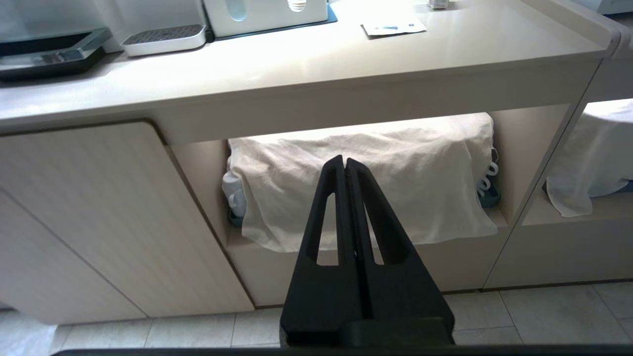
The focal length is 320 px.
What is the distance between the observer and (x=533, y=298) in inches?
44.66

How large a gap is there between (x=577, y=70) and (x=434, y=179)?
0.385 meters

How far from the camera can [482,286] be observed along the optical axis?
1135 millimetres

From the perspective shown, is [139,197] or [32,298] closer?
[139,197]

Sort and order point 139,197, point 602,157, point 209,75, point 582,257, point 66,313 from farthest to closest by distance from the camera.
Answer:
point 66,313
point 582,257
point 602,157
point 139,197
point 209,75

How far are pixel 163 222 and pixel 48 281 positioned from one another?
0.554m

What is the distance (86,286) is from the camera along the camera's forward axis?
3.399ft

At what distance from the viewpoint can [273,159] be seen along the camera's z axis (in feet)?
2.968

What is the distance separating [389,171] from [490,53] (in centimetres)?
37.7

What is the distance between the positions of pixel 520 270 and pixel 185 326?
1.212 metres

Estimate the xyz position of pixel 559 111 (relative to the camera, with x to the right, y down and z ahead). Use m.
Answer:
(0.496, -0.143, 0.646)

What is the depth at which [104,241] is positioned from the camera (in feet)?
2.840

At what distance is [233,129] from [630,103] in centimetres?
99.3

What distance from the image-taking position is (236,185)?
0.891 m

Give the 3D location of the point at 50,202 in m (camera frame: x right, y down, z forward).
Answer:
(-0.636, 0.049, 0.758)

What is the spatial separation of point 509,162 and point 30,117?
108.4 centimetres

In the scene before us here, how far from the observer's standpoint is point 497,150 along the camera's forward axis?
896mm

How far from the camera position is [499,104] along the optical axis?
23.88 inches

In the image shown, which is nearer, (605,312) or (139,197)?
(139,197)

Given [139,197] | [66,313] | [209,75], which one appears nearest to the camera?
[209,75]

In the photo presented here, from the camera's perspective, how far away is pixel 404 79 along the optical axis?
0.562 meters

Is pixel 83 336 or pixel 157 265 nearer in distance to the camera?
pixel 157 265

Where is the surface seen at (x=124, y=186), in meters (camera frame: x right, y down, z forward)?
(-0.433, 0.010, 0.719)
